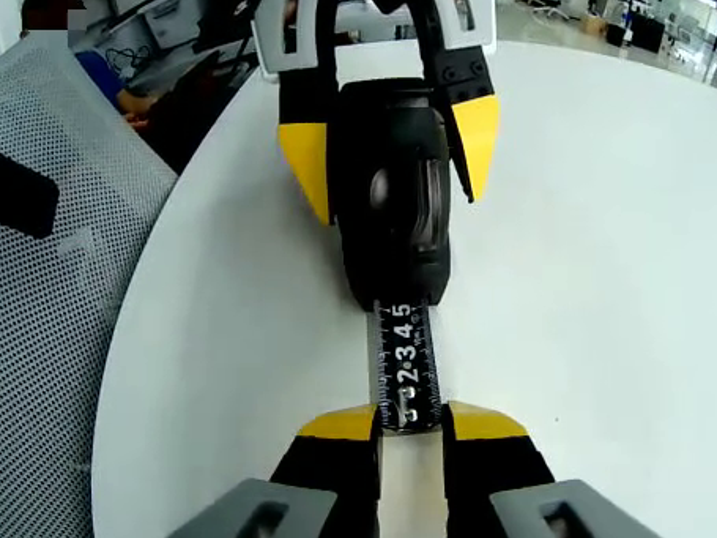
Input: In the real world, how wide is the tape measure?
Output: 23 mm
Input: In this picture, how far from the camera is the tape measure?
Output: 125 mm
